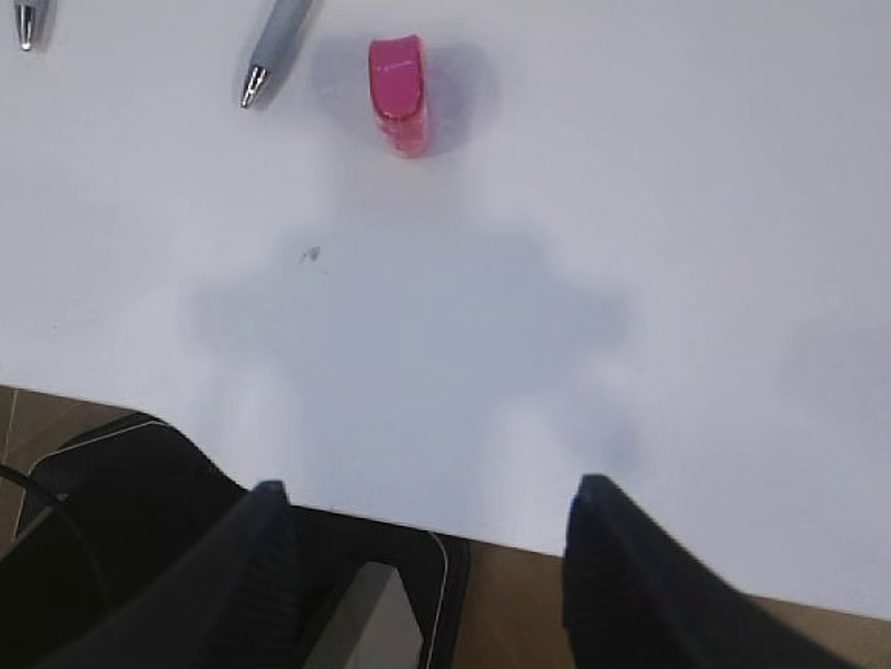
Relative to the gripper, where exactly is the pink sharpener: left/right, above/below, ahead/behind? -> Left: 0.006 m; up: 0.053 m; forward: 0.178 m.
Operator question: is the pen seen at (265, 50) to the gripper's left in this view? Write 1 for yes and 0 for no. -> 1
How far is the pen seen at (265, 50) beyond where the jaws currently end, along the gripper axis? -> Approx. 0.214 m.
